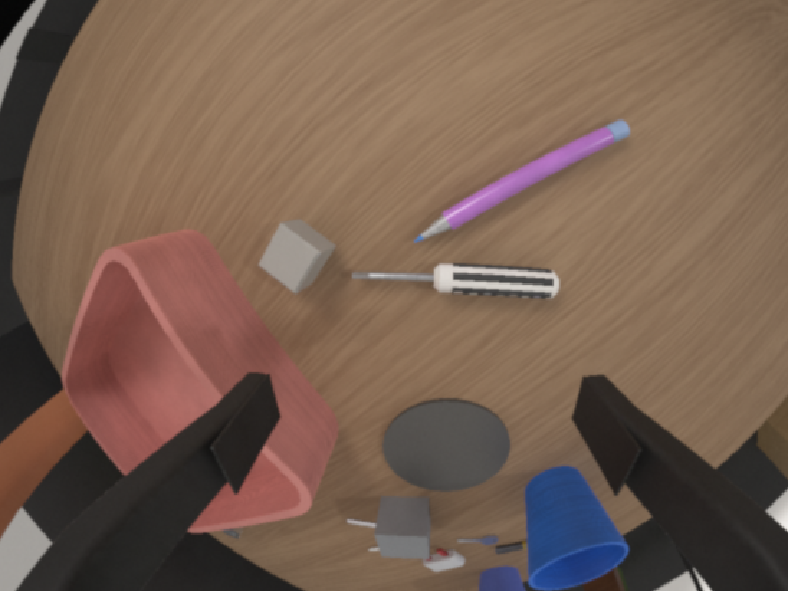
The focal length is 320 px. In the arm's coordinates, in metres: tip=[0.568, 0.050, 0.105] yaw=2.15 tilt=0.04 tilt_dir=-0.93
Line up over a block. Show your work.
Block: at (296, 255)
Spot straight below the gripper: (433, 308)
Gap right in the image ≈ -0.071 m
Gap up in the image ≈ 0.038 m
Image right, in the arm's axes = (cos(yaw), sin(yaw)) = (cos(2.15), sin(2.15)) = (-0.547, 0.837)
Image up, in the arm's axes = (-sin(yaw), cos(yaw)) = (-0.837, -0.547)
Move = gap right × image right + gap up × image up = -0.071 × (-0.547, 0.837) + 0.038 × (-0.837, -0.547) = (0.007, -0.080) m
New position = tip + move = (0.568, 0.050) + (0.007, -0.080) = (0.575, -0.030) m
Length of the move = √(0.007² + (-0.080)²) = 0.080 m
Lined up already (within 0.02 m)? 0.080 ≥ 0.02, so no
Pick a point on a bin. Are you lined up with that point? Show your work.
Bin: at (164, 393)
Spot straight below the gripper: (433, 308)
Gap right in the image ≈ -0.257 m
Gap up in the image ≈ -0.088 m
Image right, in the arm's axes = (cos(yaw), sin(yaw)) = (cos(2.15), sin(2.15)) = (-0.547, 0.837)
Image up, in the arm's axes = (-sin(yaw), cos(yaw)) = (-0.837, -0.547)
Move = gap right × image right + gap up × image up = -0.257 × (-0.547, 0.837) + (-0.088) × (-0.837, -0.547) = (0.214, -0.167) m
New position = tip + move = (0.568, 0.050) + (0.214, -0.167) = (0.782, -0.117) m
Length of the move = √(0.214² + (-0.167)²) = 0.271 m
Lined up (within 0.02 m)? 0.271 ≥ 0.02, so no
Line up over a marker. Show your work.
Marker: at (527, 177)
Spot straight below the gripper: (433, 308)
Gap right in the image ≈ 0.048 m
Gap up in the image ≈ 0.079 m
Image right, in the arm's axes = (cos(yaw), sin(yaw)) = (cos(2.15), sin(2.15)) = (-0.547, 0.837)
Image up, in the arm's axes = (-sin(yaw), cos(yaw)) = (-0.837, -0.547)
Move = gap right × image right + gap up × image up = 0.048 × (-0.547, 0.837) + 0.079 × (-0.837, -0.547) = (-0.092, -0.003) m
New position = tip + move = (0.568, 0.050) + (-0.092, -0.003) = (0.476, 0.047) m
Length of the move = √((-0.092)² + (-0.003)²) = 0.092 m
Lined up already (within 0.02 m)? 0.092 ≥ 0.02, so no
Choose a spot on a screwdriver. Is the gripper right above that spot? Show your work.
Screwdriver: at (480, 279)
Spot straight below the gripper: (433, 308)
Gap right in the image ≈ 0.026 m
Gap up in the image ≈ 0.023 m
Image right, in the arm's axes = (cos(yaw), sin(yaw)) = (cos(2.15), sin(2.15)) = (-0.547, 0.837)
Image up, in the arm's axes = (-sin(yaw), cos(yaw)) = (-0.837, -0.547)
Move = gap right × image right + gap up × image up = 0.026 × (-0.547, 0.837) + 0.023 × (-0.837, -0.547) = (-0.033, 0.009) m
New position = tip + move = (0.568, 0.050) + (-0.033, 0.009) = (0.535, 0.059) m
Length of the move = √((-0.033)² + 0.009²) = 0.034 m
Lined up (within 0.02 m)? 0.034 ≥ 0.02, so no
